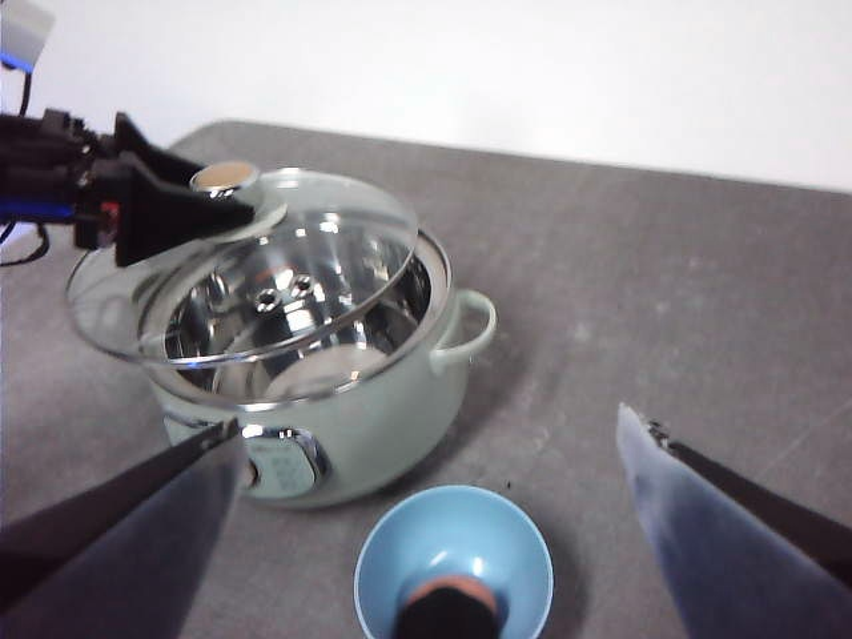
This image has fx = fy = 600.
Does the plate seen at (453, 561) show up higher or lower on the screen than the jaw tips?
lower
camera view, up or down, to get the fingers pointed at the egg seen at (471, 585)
down
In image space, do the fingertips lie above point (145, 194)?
no
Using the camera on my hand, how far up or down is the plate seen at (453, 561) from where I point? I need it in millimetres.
down by 232 mm
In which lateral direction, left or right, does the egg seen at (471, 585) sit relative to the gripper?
right
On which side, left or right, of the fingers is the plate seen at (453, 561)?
right
